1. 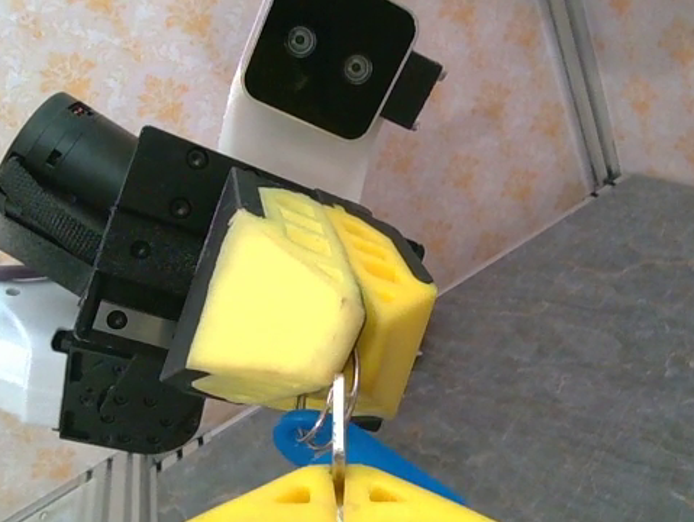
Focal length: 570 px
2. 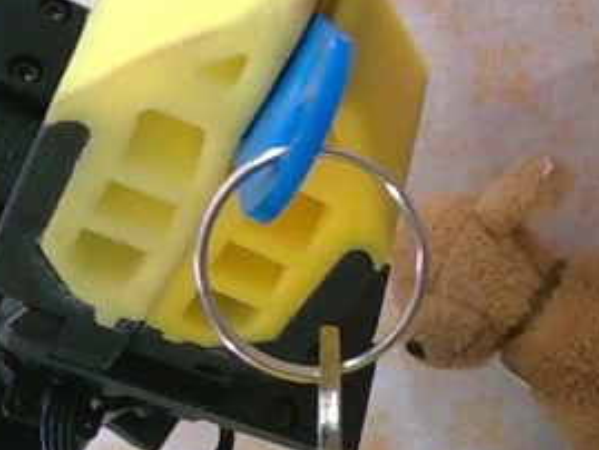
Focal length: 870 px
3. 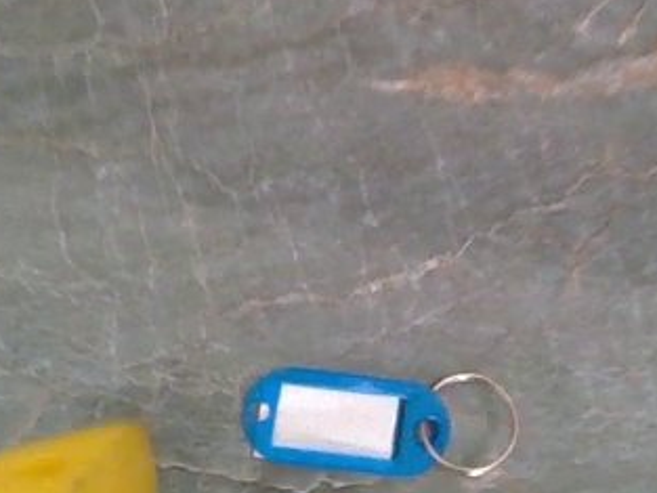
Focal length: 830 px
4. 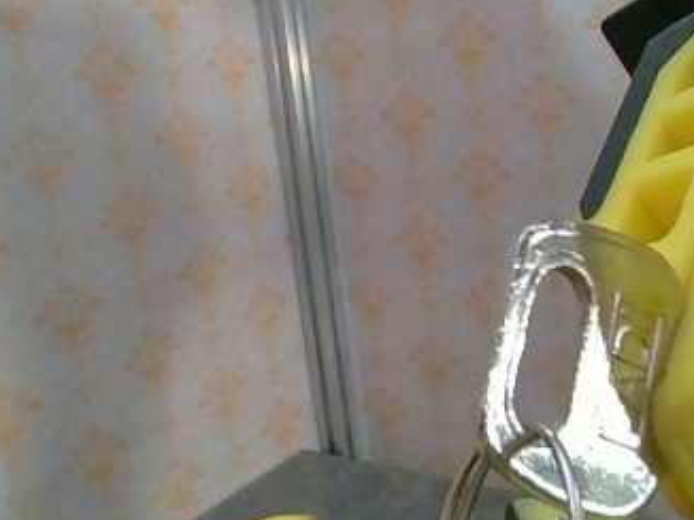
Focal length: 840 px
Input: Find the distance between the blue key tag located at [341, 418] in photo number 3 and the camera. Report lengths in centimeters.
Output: 20 cm
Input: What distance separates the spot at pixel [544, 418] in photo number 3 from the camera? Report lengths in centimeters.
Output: 21 cm
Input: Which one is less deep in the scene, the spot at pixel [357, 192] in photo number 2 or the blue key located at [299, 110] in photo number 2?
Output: The blue key located at [299, 110] in photo number 2
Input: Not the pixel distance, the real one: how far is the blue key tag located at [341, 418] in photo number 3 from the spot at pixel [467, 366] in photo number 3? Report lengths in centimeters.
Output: 4 cm
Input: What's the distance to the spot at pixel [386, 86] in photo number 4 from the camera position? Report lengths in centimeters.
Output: 81 cm
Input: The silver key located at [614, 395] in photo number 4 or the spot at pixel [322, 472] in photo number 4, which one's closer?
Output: The silver key located at [614, 395] in photo number 4
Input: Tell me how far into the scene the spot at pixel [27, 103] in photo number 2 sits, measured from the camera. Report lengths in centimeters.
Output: 17 cm
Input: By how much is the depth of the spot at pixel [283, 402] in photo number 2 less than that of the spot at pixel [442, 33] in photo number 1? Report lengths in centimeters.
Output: 52 cm
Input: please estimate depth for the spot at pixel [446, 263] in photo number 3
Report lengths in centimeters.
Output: 21 cm
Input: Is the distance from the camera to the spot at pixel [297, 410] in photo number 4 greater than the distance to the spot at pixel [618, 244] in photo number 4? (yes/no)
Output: Yes
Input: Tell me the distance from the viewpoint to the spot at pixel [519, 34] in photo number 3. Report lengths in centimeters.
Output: 23 cm
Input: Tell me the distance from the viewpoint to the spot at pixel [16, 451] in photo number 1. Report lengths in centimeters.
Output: 68 cm
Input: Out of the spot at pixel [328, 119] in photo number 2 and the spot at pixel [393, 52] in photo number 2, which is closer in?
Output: The spot at pixel [328, 119] in photo number 2
